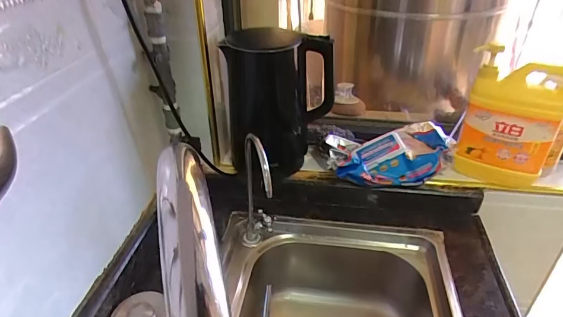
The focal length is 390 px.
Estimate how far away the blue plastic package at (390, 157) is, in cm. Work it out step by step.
Endpoints: (327, 163), (455, 144)
Physical size ≈ 26.1 cm
Size in pixels = sqrt((455 - 327)^2 + (163 - 144)^2) = 129 px
Distance = focal length * physical size / size in pixels = 390 * 26.1 / 129 = 78.9 cm
